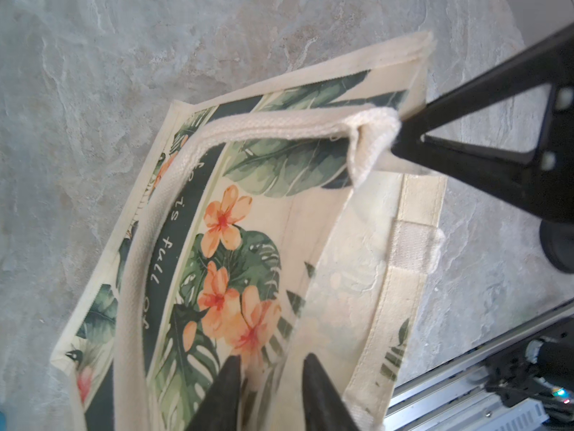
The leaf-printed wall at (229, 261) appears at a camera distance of 12.0 cm.
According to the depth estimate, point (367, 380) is 21.3 cm from the camera.
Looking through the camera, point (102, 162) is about 31.6 cm away.
